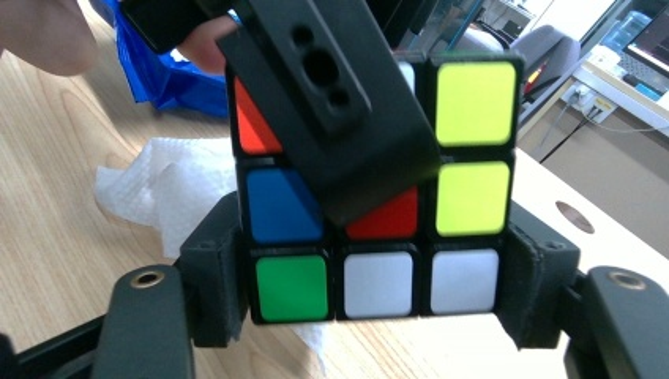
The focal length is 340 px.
Q1. i need the depth for pixel (x=26, y=231)
In millimetres, please. A rough figure will do.
A1. Its depth is about 138mm.

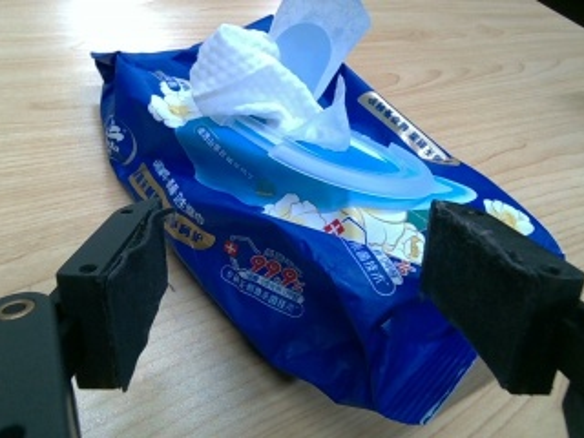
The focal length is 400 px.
Q2. i need the depth for pixel (x=296, y=395)
In millimetres, please. A rough figure will do.
A2. Its depth is about 140mm.

